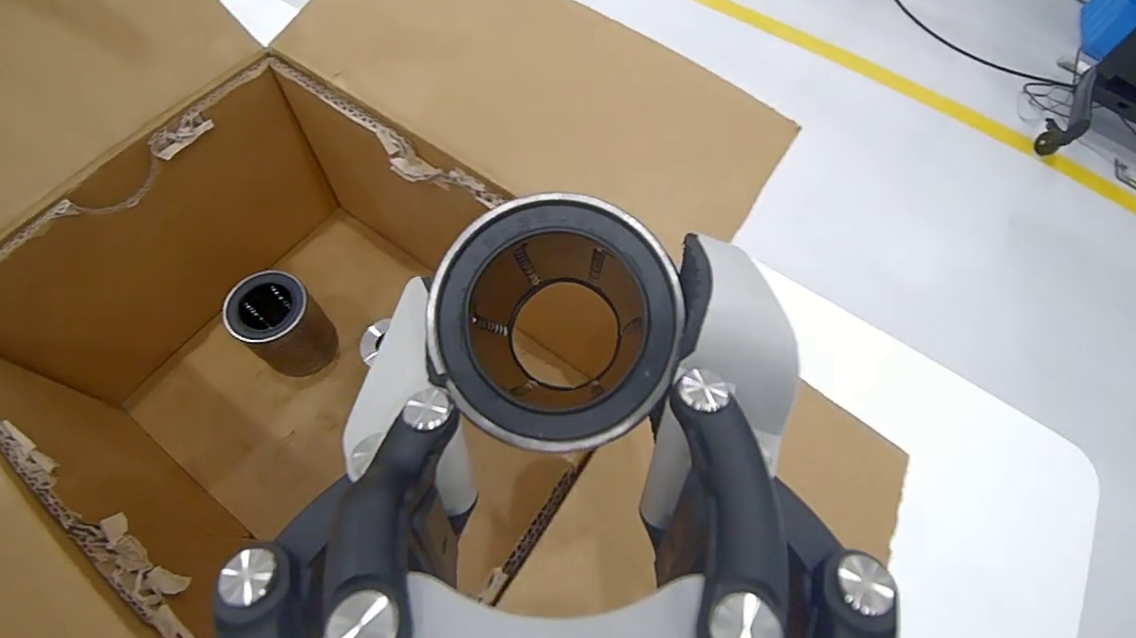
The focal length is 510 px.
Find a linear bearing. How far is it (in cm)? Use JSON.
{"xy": [488, 390], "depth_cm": 9.5}
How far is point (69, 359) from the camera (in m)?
0.299
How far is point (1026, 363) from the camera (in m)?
1.128
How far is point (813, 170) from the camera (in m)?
1.376
